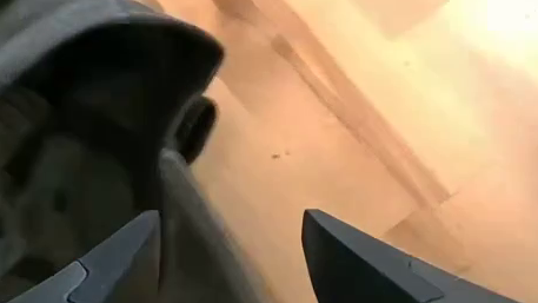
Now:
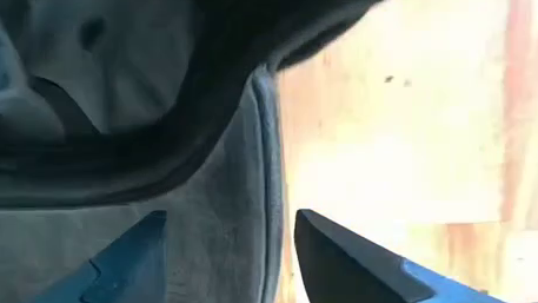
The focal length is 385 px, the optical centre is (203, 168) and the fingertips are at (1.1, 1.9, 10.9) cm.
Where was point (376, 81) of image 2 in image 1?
[267, 162]
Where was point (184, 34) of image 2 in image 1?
[125, 188]
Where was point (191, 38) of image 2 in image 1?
[129, 188]
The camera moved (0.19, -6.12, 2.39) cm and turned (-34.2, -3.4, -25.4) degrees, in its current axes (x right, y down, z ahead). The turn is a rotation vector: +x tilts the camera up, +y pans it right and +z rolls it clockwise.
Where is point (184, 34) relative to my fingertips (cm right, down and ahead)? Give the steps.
Match in image 1: (125, 188)
Lens distortion: small
With the camera's turn undone = (125, 188) rotated by (34.2, 3.4, 25.4) degrees = (192, -96)
Shift in y = -96 - 34 = -130 px
Pixels from centre = -96 - 168 = -264 px
Depth = (focal length · move down - pixels from centre · move ahead) / shift = (385 · (-6.12) - (-264) · 2.39) / (-130) = (-2356.2 - (-630.96)) / (-130) = -1725.24 / (-130) = 13.3 cm
Right of the camera = (x - centre x) · depth / focal length = (184 - 203) · 13.3 / 385 = -0.7 cm
Down from the camera = (y - centre y) · depth / focal length = (34 - 168) · 13.3 / 385 = -4.6 cm
From the fingertips = (right, down, depth) - fingertips = (-0.7, -4.6, 13.3) - (1.1, 1.9, 10.9) = (-1.8, -6.5, 2.4) cm
Would closing now pinch that exact spot? no
